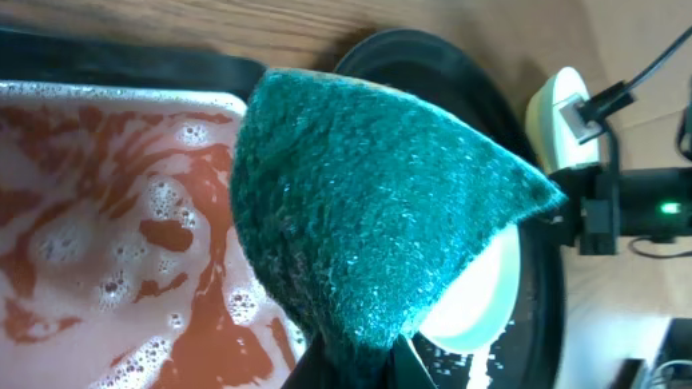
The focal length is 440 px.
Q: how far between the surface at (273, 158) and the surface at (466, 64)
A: 374 mm
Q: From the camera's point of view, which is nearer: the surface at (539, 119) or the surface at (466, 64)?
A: the surface at (466, 64)
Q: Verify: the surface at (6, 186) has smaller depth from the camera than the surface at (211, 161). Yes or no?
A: yes
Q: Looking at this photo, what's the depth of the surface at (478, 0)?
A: 527 mm
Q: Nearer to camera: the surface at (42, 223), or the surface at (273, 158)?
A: the surface at (273, 158)
